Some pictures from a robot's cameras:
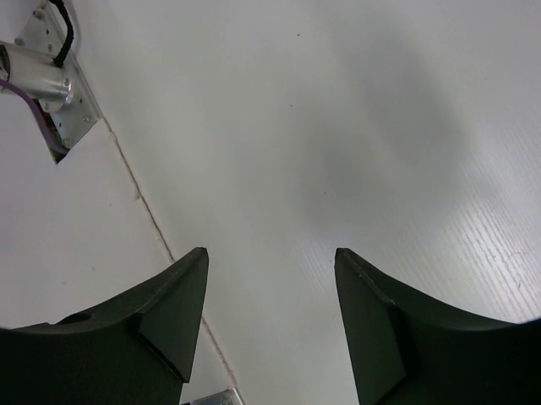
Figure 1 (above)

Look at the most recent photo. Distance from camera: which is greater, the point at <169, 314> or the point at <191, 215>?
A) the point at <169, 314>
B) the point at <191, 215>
B)

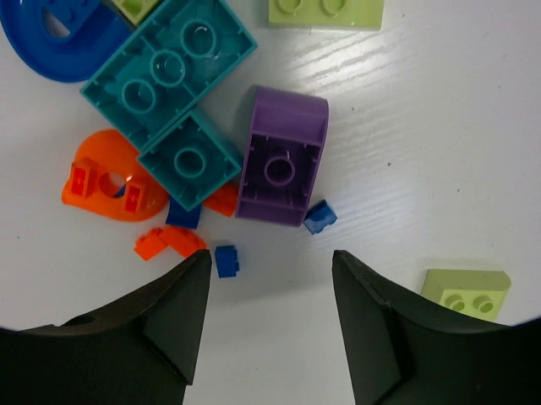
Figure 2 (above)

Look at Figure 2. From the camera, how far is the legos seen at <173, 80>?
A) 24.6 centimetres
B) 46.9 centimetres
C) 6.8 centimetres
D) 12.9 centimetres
D)

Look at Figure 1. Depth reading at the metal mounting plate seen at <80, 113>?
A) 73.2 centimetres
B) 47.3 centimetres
B)

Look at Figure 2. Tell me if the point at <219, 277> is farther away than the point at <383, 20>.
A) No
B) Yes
B)

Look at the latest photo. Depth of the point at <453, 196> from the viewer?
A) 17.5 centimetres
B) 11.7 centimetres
A)

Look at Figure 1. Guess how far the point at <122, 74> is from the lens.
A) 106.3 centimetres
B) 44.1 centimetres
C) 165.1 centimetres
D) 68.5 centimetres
B)

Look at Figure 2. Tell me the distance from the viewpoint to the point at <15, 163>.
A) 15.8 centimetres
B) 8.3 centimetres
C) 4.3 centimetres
A)

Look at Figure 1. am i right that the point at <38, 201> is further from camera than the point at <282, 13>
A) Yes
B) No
A)

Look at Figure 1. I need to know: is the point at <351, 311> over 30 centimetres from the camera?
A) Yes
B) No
B)

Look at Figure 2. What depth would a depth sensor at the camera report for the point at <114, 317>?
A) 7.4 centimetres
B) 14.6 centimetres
A)

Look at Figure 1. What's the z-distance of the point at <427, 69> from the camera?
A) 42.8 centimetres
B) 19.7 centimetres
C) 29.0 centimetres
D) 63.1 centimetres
C)

